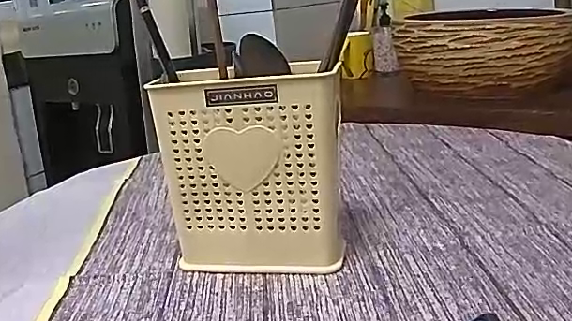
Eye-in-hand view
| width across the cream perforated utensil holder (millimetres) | 132 |
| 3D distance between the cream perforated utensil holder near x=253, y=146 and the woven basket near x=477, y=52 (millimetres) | 648 |
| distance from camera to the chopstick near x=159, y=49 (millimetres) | 446 |
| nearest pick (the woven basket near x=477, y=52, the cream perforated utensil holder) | cream perforated utensil holder |
